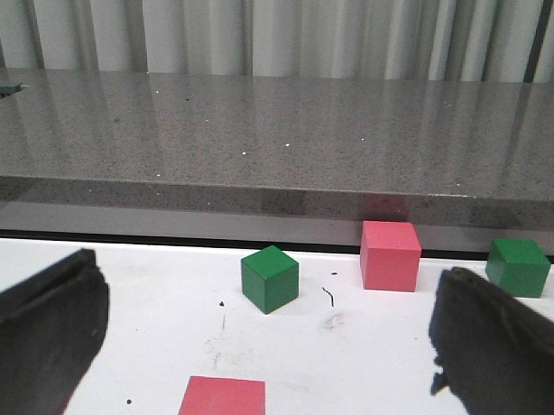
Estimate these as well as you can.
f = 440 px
As seen in the photo, which lies farther from the camera: the surface at (333, 193) or the surface at (398, 138)? Answer in JSON. Answer: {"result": "surface at (398, 138)"}
Which of the surface at (401, 319) and the surface at (269, 195) is at the front, depth-wise? Answer in JSON. Answer: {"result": "surface at (401, 319)"}
quick q: the surface at (444, 172) farther from cam than the surface at (272, 138)? Answer in JSON. Answer: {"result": false}
How long would a straight line from the surface at (272, 138) to the surface at (398, 138) be, in inches? Answer in JSON. Answer: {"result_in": 8.0}
How far apart are the surface at (333, 193) and the surface at (269, 195) in real space, point to point, in inches? Answer in JSON. Answer: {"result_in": 3.2}
Need depth of the surface at (140, 144) from the camera. Use inches. Answer in JSON. Answer: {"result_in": 27.0}
